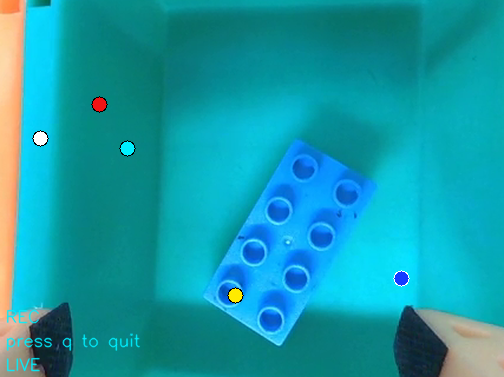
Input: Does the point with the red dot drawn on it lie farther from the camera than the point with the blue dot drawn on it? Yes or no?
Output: no
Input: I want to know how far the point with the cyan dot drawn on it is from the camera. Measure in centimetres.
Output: 15.2 centimeters
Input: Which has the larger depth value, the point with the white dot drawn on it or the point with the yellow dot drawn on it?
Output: the point with the yellow dot drawn on it
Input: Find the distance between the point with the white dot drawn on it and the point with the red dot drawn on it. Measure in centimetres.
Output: 2.6 centimeters
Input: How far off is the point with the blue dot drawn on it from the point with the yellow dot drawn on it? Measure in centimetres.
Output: 6.2 centimeters
